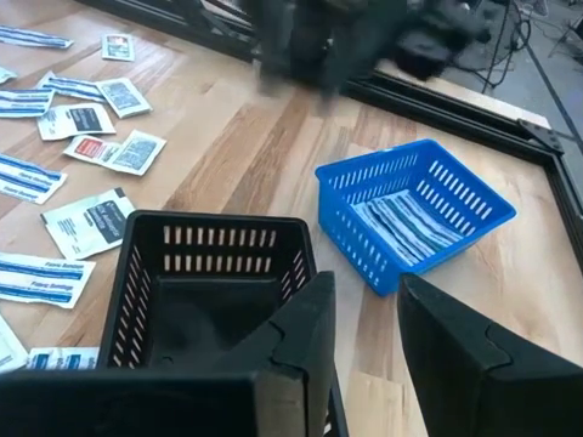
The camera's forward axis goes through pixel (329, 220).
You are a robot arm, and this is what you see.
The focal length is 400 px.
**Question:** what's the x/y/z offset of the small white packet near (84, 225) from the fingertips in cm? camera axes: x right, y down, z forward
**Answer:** -19.1, -1.4, 17.8

